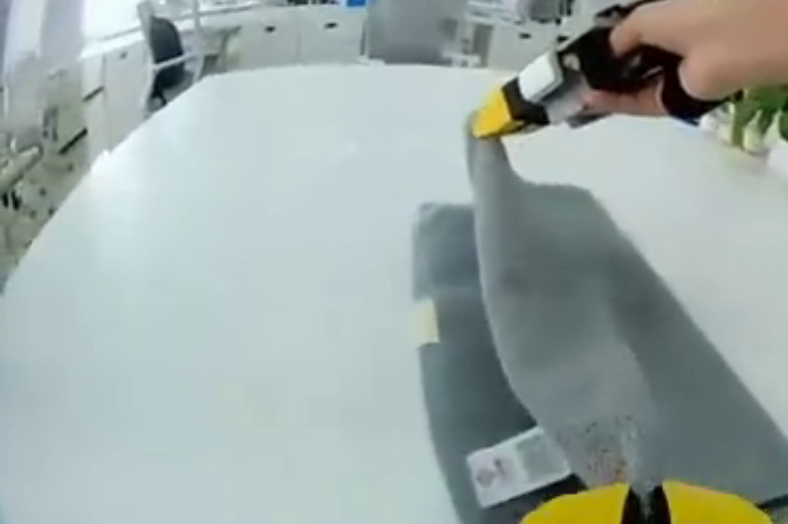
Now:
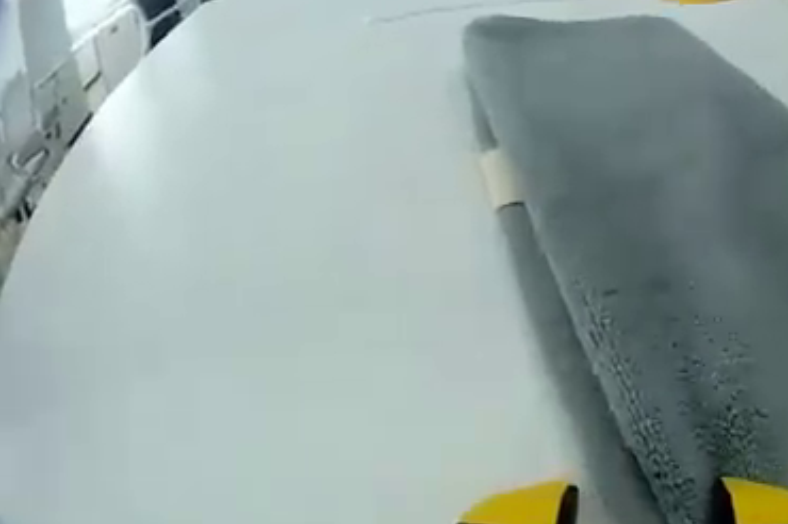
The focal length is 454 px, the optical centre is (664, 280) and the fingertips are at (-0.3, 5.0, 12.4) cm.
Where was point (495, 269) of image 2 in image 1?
[416, 397]
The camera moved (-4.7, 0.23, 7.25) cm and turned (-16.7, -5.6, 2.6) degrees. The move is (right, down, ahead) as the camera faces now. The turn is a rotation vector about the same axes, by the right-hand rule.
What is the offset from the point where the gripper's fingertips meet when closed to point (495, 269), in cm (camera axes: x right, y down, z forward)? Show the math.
Match in image 1: (416, 397)
Lens distortion: too large to triangulate
Depth by eye ≈ 16.8 cm
Right of the camera ≈ -6.6 cm
Down from the camera ≈ -0.4 cm
Offset = (right, down, depth) - fingertips = (-6.6, -0.4, 16.8) - (-0.3, 5.0, 12.4) = (-6.3, -5.4, 4.4) cm
Between the fingers? no
